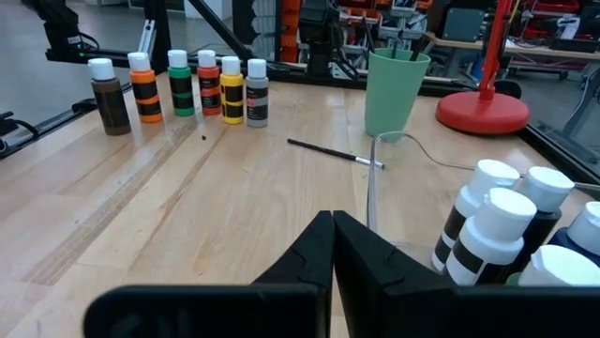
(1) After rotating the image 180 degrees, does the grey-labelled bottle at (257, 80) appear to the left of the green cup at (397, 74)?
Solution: no
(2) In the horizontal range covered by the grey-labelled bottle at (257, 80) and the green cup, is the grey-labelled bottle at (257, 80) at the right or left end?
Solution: left
